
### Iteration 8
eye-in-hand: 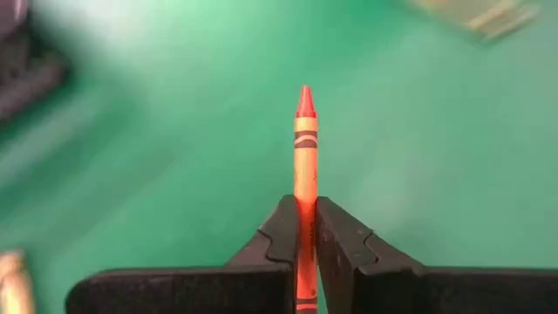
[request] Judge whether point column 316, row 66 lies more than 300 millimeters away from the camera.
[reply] No.
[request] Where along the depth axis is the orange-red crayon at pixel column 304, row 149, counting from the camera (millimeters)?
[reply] 102 millimeters.
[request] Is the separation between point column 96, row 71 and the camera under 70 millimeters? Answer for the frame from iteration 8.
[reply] No.

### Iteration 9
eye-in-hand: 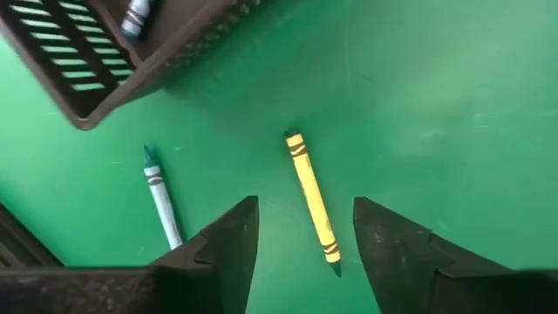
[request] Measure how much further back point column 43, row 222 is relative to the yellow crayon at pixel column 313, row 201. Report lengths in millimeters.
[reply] 49 millimeters.
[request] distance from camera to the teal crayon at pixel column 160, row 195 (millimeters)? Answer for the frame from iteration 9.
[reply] 178 millimeters.
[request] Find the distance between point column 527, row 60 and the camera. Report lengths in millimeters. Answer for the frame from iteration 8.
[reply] 165 millimeters.
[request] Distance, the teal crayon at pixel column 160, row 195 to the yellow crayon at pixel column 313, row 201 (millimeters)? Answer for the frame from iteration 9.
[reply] 96 millimeters.
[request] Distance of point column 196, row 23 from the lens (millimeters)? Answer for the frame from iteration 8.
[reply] 169 millimeters.
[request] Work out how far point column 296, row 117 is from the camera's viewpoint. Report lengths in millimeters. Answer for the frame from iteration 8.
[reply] 106 millimeters.
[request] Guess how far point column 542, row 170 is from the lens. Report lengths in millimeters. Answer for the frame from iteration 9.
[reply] 140 millimeters.
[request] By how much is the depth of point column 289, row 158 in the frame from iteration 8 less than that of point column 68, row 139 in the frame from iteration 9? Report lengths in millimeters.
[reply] 37 millimeters.
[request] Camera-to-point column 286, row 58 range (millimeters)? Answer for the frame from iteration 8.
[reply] 164 millimeters.
